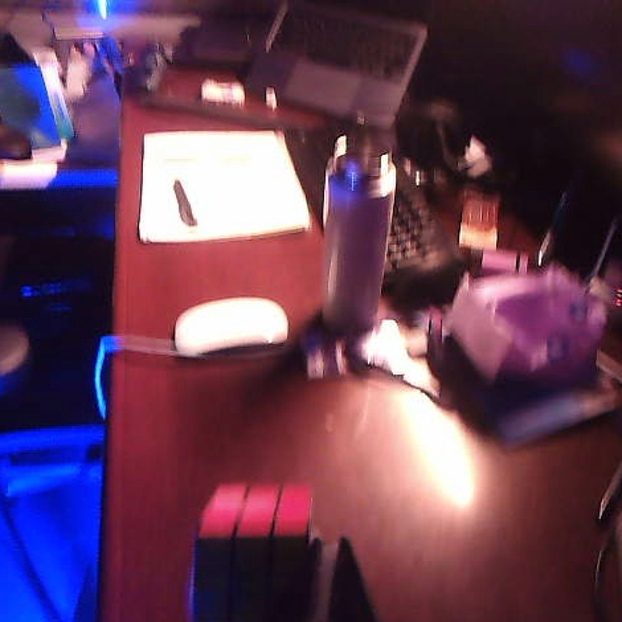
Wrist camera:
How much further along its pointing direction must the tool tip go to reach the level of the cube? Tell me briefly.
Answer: Approx. 13.6 centimeters.
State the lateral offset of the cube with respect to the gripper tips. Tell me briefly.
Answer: Probably 6.2 centimeters left.
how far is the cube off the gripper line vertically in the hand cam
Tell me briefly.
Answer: It's 18.4 centimeters down.
